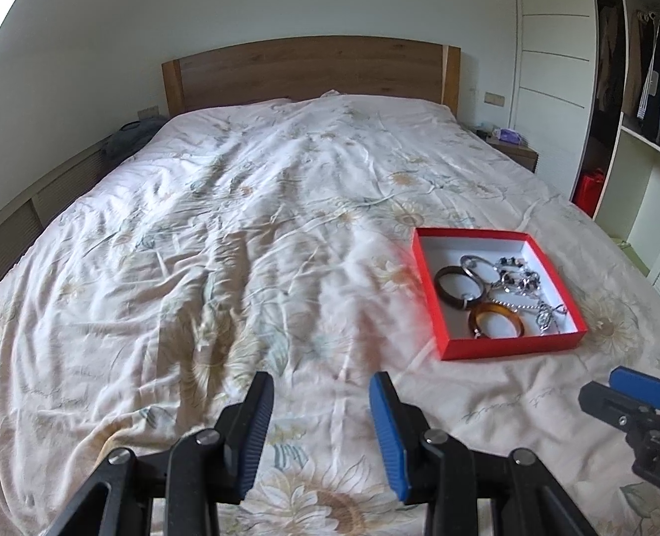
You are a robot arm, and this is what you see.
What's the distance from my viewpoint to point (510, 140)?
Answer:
About 1.63 meters.
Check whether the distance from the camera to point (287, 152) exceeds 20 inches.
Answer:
Yes.
